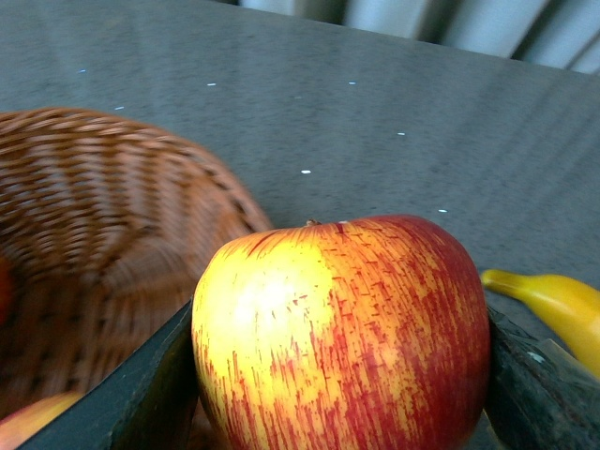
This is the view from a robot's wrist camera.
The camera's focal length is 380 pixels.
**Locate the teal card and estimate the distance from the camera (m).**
This photo doesn't show any teal card.

**Find a brown wicker basket and give the pixel.**
(104, 197)

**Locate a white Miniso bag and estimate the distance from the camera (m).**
This photo doesn't show any white Miniso bag.

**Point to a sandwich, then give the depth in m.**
I can't see the sandwich here.

